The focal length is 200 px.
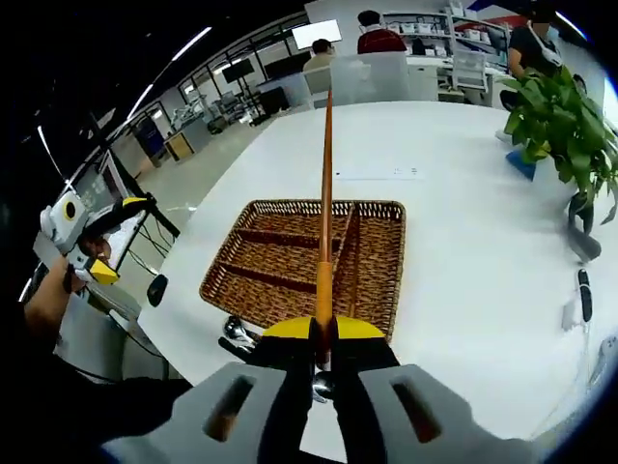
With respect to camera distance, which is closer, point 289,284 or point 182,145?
point 289,284

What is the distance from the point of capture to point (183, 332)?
33.8cm

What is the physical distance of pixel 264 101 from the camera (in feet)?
12.289

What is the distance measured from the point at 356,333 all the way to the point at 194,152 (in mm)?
5274

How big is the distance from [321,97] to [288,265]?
2011mm

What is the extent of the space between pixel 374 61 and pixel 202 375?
1349 mm

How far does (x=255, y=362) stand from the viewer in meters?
0.062

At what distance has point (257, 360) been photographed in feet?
0.207

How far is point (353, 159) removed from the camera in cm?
54.8

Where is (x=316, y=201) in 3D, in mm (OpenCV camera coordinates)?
(-9, -48, 405)

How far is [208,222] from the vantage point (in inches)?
22.14

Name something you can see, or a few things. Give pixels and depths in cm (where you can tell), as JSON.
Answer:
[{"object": "tray", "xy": [290, 207], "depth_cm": 44.3}, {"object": "potted green plant", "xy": [555, 111]}, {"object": "long orange-brown wooden handle", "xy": [325, 194]}]

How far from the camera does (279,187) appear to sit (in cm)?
56.1

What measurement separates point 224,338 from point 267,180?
462 mm

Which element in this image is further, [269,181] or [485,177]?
[269,181]

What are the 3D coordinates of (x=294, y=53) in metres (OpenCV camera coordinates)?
(-0.747, -4.787, 4.134)

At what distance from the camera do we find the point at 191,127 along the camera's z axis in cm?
373.4
